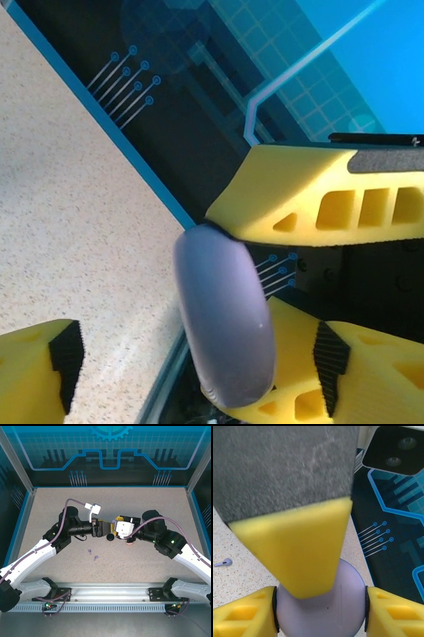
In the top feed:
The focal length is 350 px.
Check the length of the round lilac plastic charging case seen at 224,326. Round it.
2 inches

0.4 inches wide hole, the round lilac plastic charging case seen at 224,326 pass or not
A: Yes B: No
B: No

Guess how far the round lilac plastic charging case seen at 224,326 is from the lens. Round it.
3 inches

